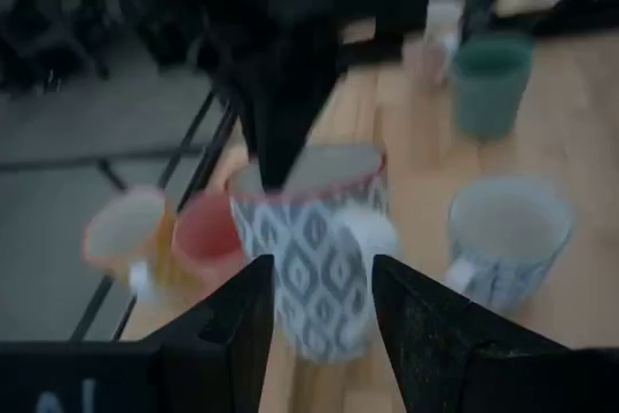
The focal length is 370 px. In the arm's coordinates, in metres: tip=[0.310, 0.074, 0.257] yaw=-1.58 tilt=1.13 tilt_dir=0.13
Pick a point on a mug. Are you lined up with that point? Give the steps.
Mug: pixel (311, 248)
Where the gripper would land, going straight down: below the picture
Error right in the picture ≈ -0.013 m
Error up in the picture ≈ 0.040 m
Picture right, in the arm's axes = (cos(yaw), sin(yaw)) = (cos(-1.58), sin(-1.58)) = (-0.009, -1.000)
Picture up, in the arm's axes = (-sin(yaw), cos(yaw)) = (1.000, -0.009)
Move = error right × picture right + error up × picture up = -0.013 × (-0.009, -1.000) + 0.040 × (1.000, -0.009) = (0.040, 0.013) m
Goal = tip + move = (0.310, 0.074) + (0.040, 0.013) = (0.350, 0.087) m
Length of the move = √(0.040² + 0.013²) = 0.042 m
Lined up (within 0.02 m)? 0.042 ≥ 0.02, so no
